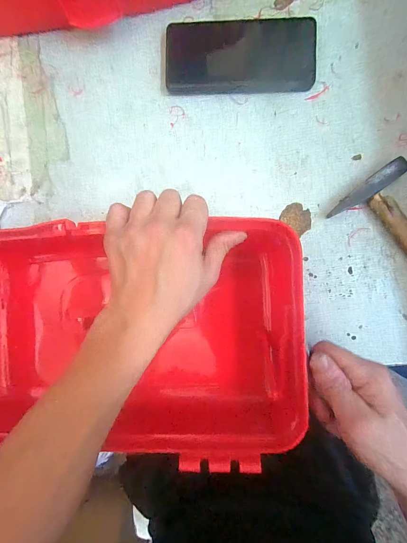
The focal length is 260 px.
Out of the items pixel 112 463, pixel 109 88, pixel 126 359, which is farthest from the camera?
pixel 112 463

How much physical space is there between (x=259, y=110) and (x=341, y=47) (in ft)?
0.371

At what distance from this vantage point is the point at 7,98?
1.077 feet

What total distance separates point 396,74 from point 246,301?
0.990ft

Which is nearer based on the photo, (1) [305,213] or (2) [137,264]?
(2) [137,264]

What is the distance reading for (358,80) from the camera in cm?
29.6

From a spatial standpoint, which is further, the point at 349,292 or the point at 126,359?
the point at 349,292

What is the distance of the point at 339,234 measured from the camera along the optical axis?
295 mm

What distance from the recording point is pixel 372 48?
0.296 meters

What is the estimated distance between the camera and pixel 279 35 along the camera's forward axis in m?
0.302

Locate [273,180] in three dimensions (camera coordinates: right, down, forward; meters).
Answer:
(0.080, -0.104, 0.302)

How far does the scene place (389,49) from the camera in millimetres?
295

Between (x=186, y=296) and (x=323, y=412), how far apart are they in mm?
158

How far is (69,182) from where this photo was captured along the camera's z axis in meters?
0.323

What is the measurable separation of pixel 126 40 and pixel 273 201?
0.867 feet

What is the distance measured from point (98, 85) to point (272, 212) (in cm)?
26.0

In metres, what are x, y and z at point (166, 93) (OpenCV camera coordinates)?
(-0.044, -0.210, 0.311)

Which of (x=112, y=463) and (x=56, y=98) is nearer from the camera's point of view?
(x=56, y=98)

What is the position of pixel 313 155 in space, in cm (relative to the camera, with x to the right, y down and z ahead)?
(12.5, -13.1, 29.9)

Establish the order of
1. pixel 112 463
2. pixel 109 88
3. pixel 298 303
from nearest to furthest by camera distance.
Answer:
pixel 298 303, pixel 109 88, pixel 112 463

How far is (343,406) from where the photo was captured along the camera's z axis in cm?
20.5

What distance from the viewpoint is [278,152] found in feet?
0.990

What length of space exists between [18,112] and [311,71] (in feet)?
1.153
